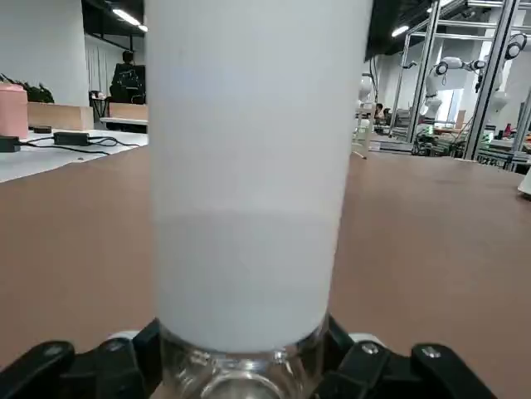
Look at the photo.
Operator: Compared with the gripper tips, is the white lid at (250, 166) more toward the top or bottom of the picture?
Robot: Top.
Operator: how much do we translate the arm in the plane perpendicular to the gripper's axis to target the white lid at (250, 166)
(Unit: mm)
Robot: Right 5 mm, up 69 mm.
